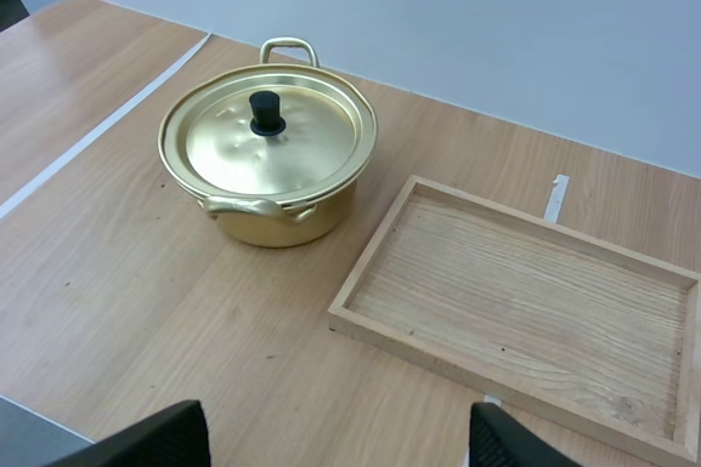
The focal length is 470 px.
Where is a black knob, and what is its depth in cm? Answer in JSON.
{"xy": [269, 121], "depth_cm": 35.4}
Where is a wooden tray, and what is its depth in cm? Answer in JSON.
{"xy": [576, 328], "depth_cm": 36.0}
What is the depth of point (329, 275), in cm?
38.7
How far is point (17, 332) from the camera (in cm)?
34.6
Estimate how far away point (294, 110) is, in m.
0.38
